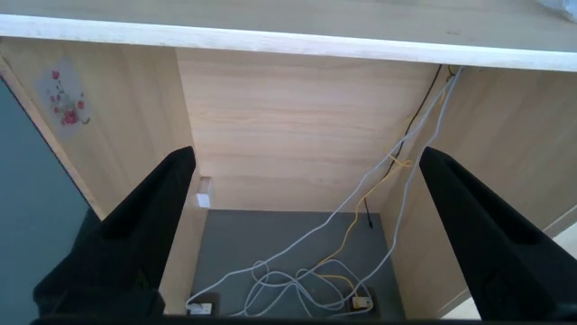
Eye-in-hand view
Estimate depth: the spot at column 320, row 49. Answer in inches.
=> 9.6 inches.
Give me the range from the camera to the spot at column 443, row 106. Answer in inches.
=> 33.2 inches.
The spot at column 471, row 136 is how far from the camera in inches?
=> 29.4 inches.
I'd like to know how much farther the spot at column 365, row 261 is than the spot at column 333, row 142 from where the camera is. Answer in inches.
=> 6.1 inches.
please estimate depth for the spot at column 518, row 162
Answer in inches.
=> 24.1 inches.
